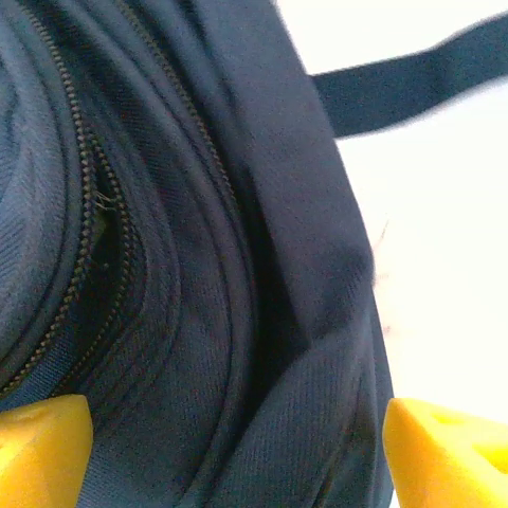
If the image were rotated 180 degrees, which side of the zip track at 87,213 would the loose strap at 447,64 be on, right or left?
Left.
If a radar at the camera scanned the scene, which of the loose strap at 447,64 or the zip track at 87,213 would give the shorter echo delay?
The zip track.
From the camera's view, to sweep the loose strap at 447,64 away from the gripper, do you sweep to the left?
No.
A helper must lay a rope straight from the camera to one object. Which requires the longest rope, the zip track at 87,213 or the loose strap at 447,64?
The loose strap.
